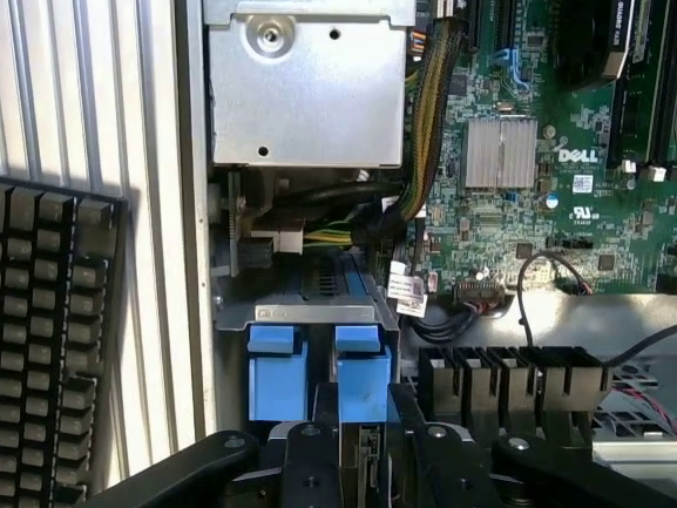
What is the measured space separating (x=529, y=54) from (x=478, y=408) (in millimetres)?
219

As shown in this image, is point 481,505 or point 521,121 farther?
point 521,121

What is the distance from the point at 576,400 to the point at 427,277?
0.114 meters

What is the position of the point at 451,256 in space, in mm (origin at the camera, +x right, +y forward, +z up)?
(76, 313, -2)

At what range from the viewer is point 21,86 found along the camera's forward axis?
302 millimetres

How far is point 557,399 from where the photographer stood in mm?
253

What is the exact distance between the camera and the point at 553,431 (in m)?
0.253

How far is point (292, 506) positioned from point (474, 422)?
0.199 meters

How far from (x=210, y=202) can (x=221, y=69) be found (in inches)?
1.70

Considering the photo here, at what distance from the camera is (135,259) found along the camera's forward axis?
32.5cm

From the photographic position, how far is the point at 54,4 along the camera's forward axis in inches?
11.59

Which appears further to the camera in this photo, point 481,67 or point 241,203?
point 481,67

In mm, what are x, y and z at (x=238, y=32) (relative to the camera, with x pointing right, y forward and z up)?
(-31, 144, 70)

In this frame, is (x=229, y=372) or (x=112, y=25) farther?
(x=112, y=25)

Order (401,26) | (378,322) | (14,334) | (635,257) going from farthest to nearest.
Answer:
1. (635,257)
2. (14,334)
3. (378,322)
4. (401,26)

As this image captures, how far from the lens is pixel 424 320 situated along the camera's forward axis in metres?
0.324

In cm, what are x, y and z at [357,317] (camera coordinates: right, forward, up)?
(0.7, 17.4, -2.4)

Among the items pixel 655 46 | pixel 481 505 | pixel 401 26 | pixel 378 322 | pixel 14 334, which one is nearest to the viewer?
pixel 481 505

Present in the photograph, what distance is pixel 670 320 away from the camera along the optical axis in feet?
1.112

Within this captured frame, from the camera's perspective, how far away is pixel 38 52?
299mm

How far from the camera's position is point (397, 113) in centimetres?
15.2

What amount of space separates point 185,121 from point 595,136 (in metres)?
0.271

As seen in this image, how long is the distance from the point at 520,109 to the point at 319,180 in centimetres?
15.2
